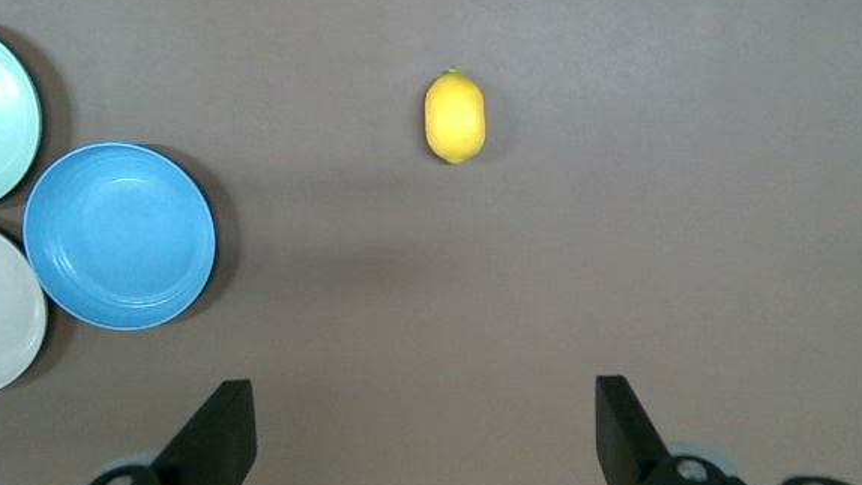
The lemon is roughly 5.5 centimetres across.
Taking its longest dimension, the lemon measures about 8.9 centimetres.
Measured across, the blue plate at (119, 224) comes to 19.5 centimetres.
The scene depth at the lemon is 54.5 centimetres.
